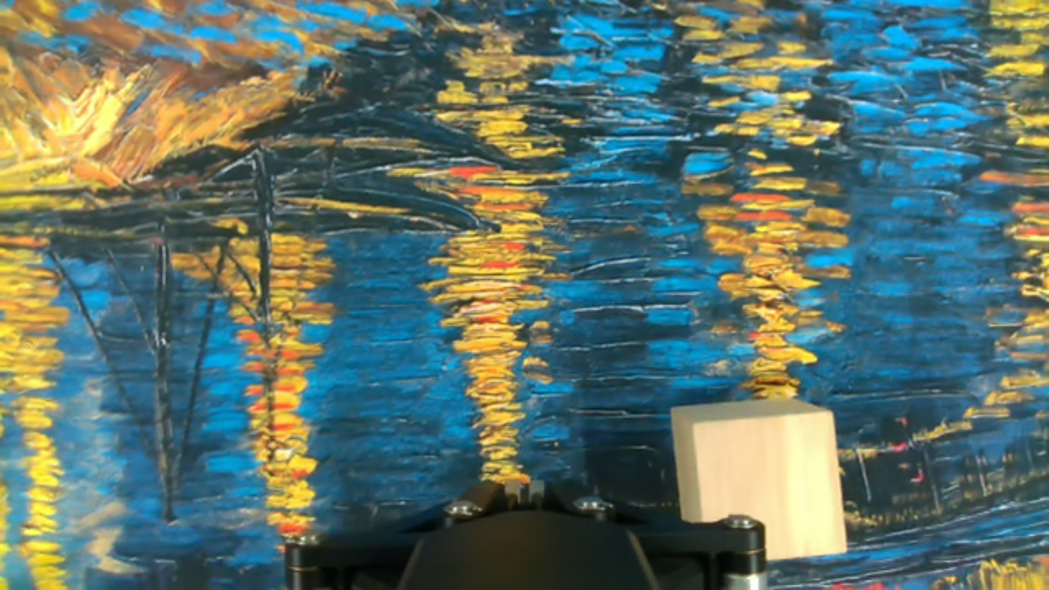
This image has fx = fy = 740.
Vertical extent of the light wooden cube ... 5.9 centimeters
